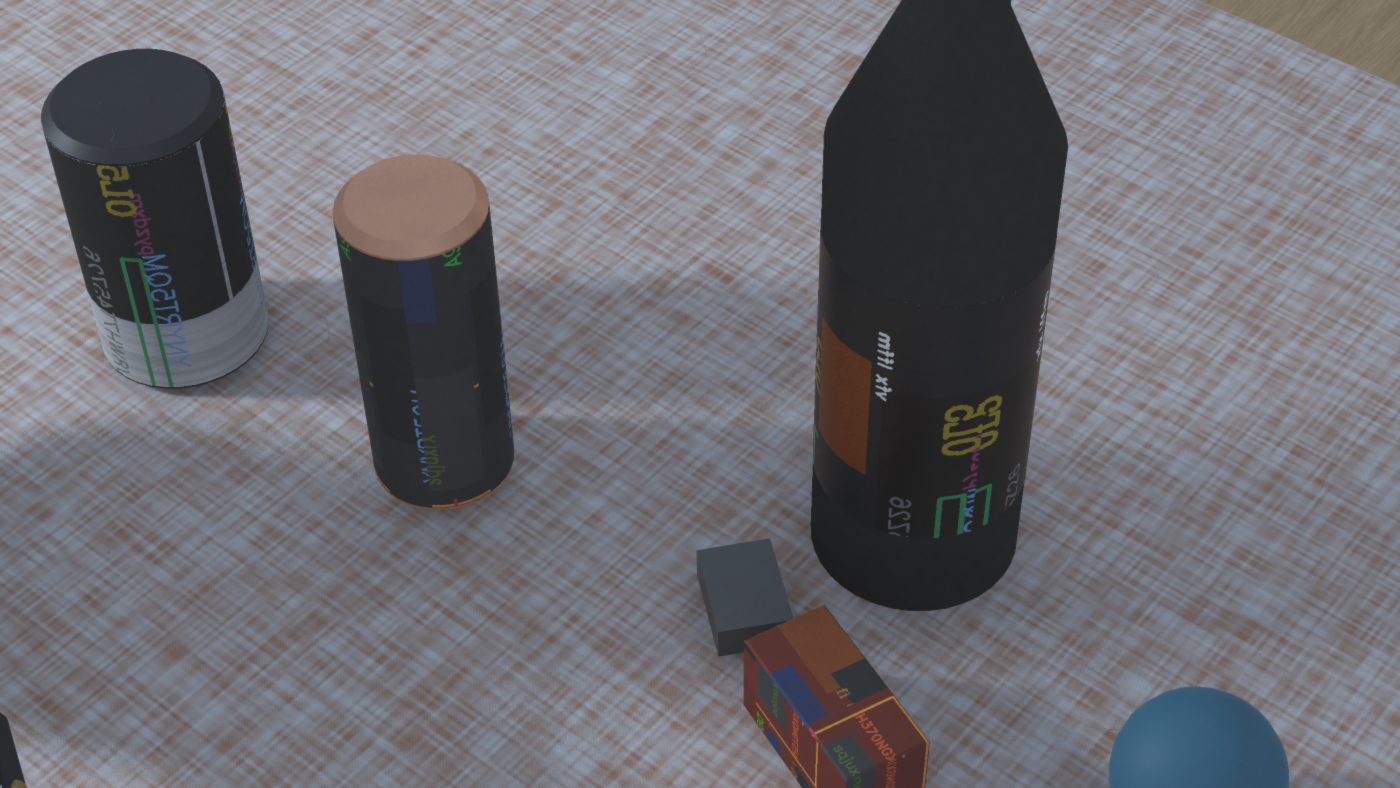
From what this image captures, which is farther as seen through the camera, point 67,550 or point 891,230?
point 67,550

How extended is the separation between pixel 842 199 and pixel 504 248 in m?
0.281

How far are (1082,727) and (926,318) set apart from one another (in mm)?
164

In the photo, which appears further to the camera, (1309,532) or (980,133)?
(1309,532)

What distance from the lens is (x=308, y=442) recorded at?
89.5 centimetres

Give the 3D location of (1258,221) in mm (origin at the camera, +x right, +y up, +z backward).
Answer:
(234, 72, -977)

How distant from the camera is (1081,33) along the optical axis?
1069 mm

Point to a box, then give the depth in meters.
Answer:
[830,708], 0.758 meters

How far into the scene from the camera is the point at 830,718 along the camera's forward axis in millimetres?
755

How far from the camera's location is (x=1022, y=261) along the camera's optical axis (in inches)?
28.46

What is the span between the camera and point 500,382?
0.843 meters

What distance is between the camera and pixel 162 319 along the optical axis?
0.883m

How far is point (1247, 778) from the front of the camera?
722 millimetres

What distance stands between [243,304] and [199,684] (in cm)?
16.2

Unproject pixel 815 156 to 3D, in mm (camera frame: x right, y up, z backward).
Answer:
(50, 103, -1010)

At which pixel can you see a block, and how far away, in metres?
(741, 592), 0.823 metres

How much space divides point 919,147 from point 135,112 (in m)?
0.309

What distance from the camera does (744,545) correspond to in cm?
83.8

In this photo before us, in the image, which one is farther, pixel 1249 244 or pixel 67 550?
pixel 1249 244
